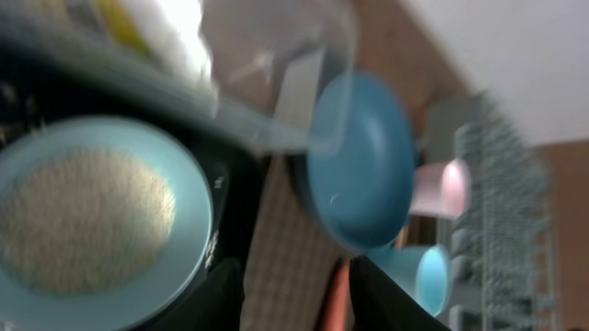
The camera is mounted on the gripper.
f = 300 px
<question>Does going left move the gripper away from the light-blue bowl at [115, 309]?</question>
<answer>no</answer>
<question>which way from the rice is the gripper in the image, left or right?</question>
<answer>right</answer>
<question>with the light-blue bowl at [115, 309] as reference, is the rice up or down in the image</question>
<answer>up</answer>
